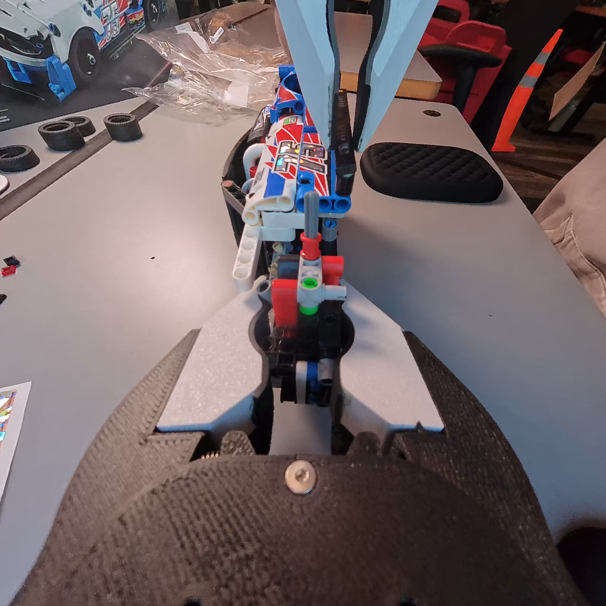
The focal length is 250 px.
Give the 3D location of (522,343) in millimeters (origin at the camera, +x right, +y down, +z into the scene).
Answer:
(178, 33, 206)

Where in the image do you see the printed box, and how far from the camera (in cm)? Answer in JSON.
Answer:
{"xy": [65, 42], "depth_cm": 37.7}

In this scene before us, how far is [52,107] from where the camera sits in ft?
1.309

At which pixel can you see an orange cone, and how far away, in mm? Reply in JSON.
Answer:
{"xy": [528, 92], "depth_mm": 1919}

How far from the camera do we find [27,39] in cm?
34.8

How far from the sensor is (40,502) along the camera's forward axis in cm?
13.0

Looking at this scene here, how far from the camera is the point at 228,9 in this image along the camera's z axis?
3.396 feet

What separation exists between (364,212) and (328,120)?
0.714 feet

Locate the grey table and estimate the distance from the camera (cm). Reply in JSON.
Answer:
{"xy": [131, 229], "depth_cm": 26.0}

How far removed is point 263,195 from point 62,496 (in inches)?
7.22

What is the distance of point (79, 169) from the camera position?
0.320 meters

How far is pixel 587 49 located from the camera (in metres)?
2.523

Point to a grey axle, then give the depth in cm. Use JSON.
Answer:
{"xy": [311, 213], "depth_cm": 9.1}

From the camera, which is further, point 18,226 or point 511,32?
point 511,32

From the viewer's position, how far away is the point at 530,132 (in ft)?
8.308

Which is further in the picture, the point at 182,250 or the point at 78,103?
the point at 78,103

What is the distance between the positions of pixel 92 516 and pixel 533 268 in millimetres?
356

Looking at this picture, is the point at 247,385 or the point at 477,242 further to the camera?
the point at 477,242

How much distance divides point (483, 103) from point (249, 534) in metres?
1.393

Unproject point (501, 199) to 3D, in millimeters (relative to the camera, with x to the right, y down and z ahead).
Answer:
(265, -139, 340)

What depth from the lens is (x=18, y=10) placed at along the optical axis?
0.331 m
